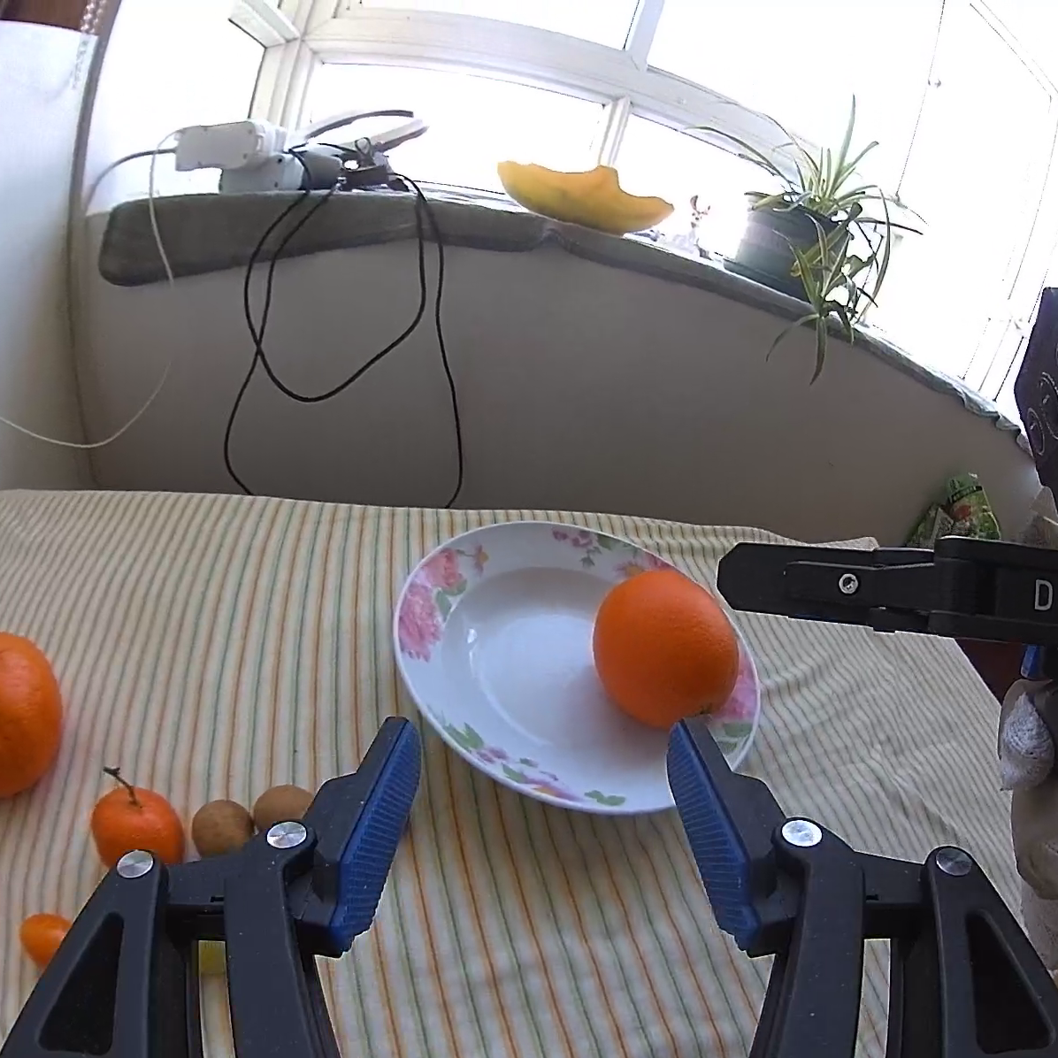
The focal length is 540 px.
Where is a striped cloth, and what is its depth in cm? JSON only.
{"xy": [547, 984], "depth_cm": 15.3}
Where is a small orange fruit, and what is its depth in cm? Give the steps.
Location: (665, 644)
Edges: (598, 673), (728, 621)
Size in the image = √((728 - 598)² + (673 - 621)²) = 140 px
Actual size ≈ 6.1 cm
Depth = focal length × actual size / size in the image = 540 × 6.1 / 140 = 23.5 cm
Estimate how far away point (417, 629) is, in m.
0.234
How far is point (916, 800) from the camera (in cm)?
24.8
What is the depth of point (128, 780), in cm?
16.5
